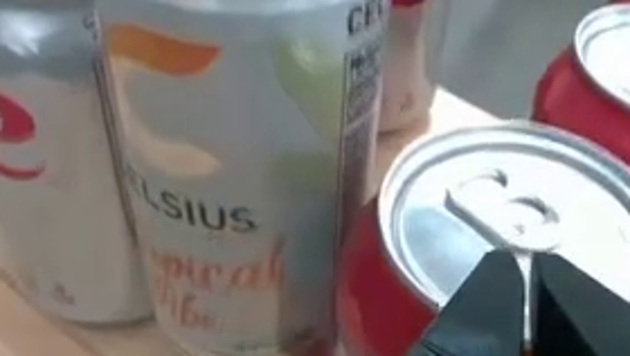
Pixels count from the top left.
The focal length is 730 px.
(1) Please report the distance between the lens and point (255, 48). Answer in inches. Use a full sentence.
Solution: Looking through the camera, point (255, 48) is about 5.1 inches away.
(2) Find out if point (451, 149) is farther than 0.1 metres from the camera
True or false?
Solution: true
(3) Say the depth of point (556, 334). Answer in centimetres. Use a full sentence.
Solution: From the lens, point (556, 334) is about 8.2 centimetres away.
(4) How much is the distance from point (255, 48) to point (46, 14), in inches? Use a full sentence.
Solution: distance from point (255, 48) to point (46, 14) is roughly 2.8 inches
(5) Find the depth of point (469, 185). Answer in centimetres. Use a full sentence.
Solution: Point (469, 185) sits 13.2 centimetres from the camera.
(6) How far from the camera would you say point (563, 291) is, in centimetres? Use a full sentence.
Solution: In camera coordinates, point (563, 291) has a depth of 8.6 centimetres.
